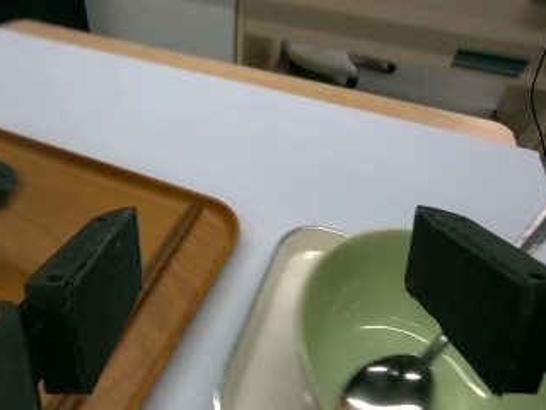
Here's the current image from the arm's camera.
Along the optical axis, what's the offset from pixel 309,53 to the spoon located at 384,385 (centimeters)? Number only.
-171.6
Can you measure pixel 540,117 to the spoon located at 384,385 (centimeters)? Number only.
145.7
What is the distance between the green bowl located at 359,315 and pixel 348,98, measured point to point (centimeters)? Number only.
35.7
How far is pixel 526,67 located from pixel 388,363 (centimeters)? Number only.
137.1
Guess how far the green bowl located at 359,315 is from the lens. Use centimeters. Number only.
20.8
